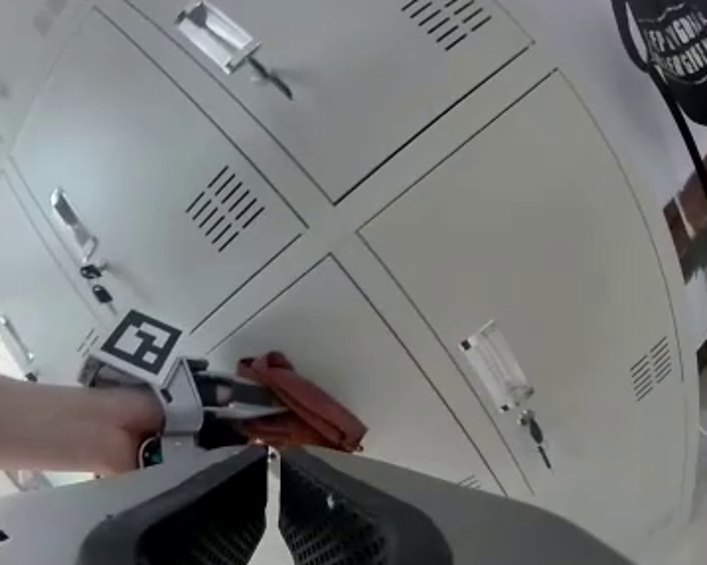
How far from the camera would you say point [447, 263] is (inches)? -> 10.4 in.
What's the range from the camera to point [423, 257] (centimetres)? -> 26.2 cm.
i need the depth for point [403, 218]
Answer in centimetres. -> 25.5 cm.
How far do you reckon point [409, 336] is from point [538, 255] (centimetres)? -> 13.4 cm.
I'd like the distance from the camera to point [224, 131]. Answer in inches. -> 9.4 in.
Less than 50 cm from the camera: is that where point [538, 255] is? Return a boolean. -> True
